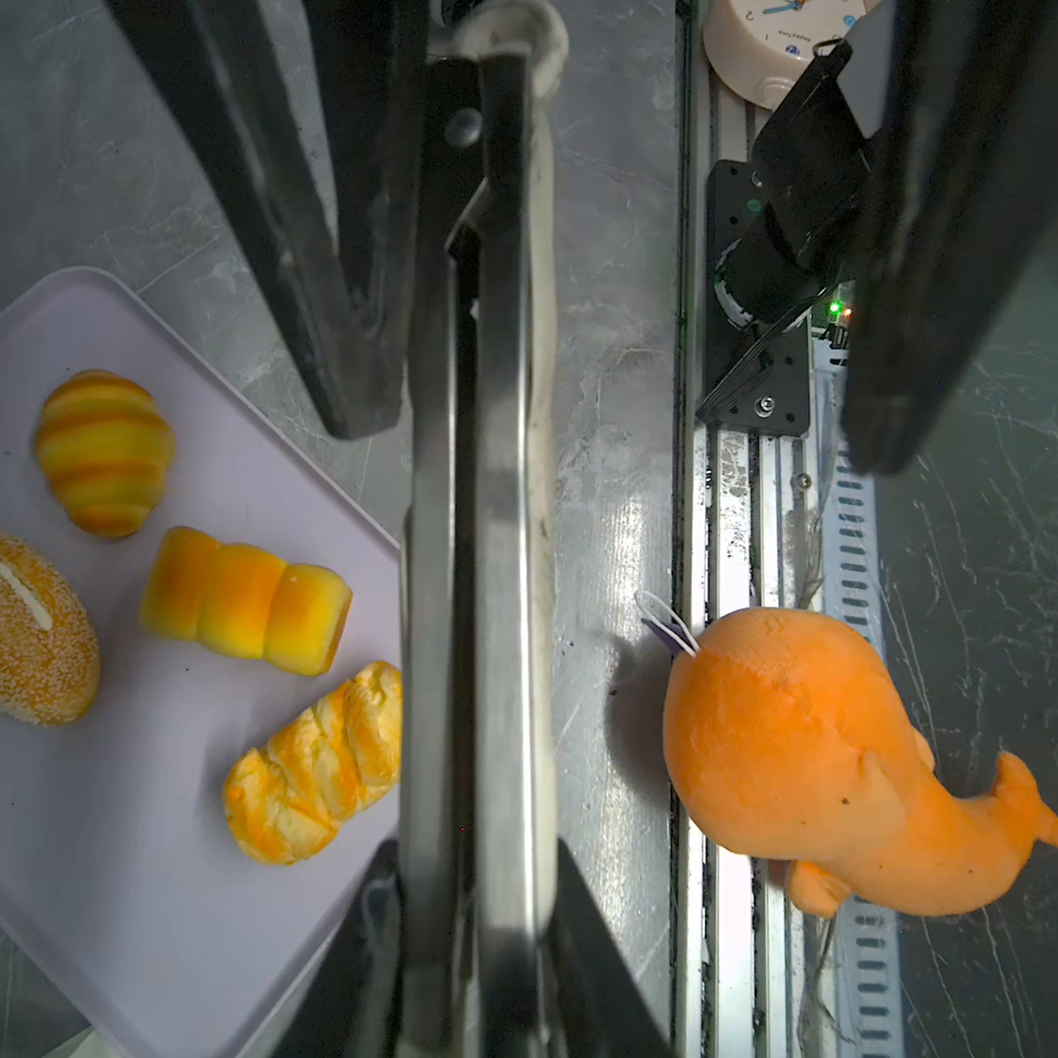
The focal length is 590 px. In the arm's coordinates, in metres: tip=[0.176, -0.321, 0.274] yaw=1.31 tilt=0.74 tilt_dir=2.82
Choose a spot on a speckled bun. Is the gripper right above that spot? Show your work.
Speckled bun: at (5, 629)
Where the gripper would land: (470, 876)
Offset right in the image ≈ -0.216 m
Offset up in the image ≈ 0.060 m
Image right, in the arm's axes = (cos(yaw), sin(yaw)) = (cos(1.31), sin(1.31)) = (0.258, 0.966)
Image up, in the arm's axes = (-sin(yaw), cos(yaw)) = (-0.966, 0.258)
Move = offset right × image right + offset up × image up = -0.216 × (0.258, 0.966) + 0.060 × (-0.966, 0.258) = (-0.114, -0.193) m
Target = tip + move = (0.176, -0.321) + (-0.114, -0.193) = (0.062, -0.514) m
Distance to move = √((-0.114)² + (-0.193)²) = 0.224 m
Lined up (within 0.02 m)? 0.224 ≥ 0.02, so no
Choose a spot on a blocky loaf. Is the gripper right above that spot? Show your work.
Blocky loaf: at (247, 600)
Where the gripper would land: (470, 876)
Offset right in the image ≈ -0.095 m
Offset up in the image ≈ 0.072 m
Image right, in the arm's axes = (cos(yaw), sin(yaw)) = (cos(1.31), sin(1.31)) = (0.258, 0.966)
Image up, in the arm's axes = (-sin(yaw), cos(yaw)) = (-0.966, 0.258)
Move = offset right × image right + offset up × image up = -0.095 × (0.258, 0.966) + 0.072 × (-0.966, 0.258) = (-0.094, -0.073) m
Target = tip + move = (0.176, -0.321) + (-0.094, -0.073) = (0.082, -0.394) m
Distance to move = √((-0.094)² + (-0.073)²) = 0.119 m
Lined up (within 0.02 m)? 0.119 ≥ 0.02, so no
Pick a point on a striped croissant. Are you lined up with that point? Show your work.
Striped croissant: at (103, 453)
Where the gripper would land: (470, 876)
Offset right in the image ≈ -0.184 m
Offset up in the image ≈ 0.150 m
Image right, in the arm's axes = (cos(yaw), sin(yaw)) = (cos(1.31), sin(1.31)) = (0.258, 0.966)
Image up, in the arm's axes = (-sin(yaw), cos(yaw)) = (-0.966, 0.258)
Move = offset right × image right + offset up × image up = -0.184 × (0.258, 0.966) + 0.150 × (-0.966, 0.258) = (-0.192, -0.139) m
Target = tip + move = (0.176, -0.321) + (-0.192, -0.139) = (-0.016, -0.460) m
Distance to move = √((-0.192)² + (-0.139)²) = 0.237 m
Lined up (within 0.02 m)? 0.237 ≥ 0.02, so no
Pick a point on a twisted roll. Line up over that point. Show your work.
Twisted roll: at (312, 764)
Where the gripper would land: (470, 876)
Offset right in the image ≈ -0.065 m
Offset up in the image ≈ 0.000 m
Image right, in the arm's axes = (cos(yaw), sin(yaw)) = (cos(1.31), sin(1.31)) = (0.258, 0.966)
Image up, in the arm's axes = (-sin(yaw), cos(yaw)) = (-0.966, 0.258)
Move = offset right × image right + offset up × image up = -0.065 × (0.258, 0.966) + 0.000 × (-0.966, 0.258) = (-0.017, -0.063) m
Target = tip + move = (0.176, -0.321) + (-0.017, -0.063) = (0.159, -0.384) m
Distance to move = √((-0.017)² + (-0.063)²) = 0.065 m
Lined up to begin with (within 0.02 m)? 0.065 ≥ 0.02, so no
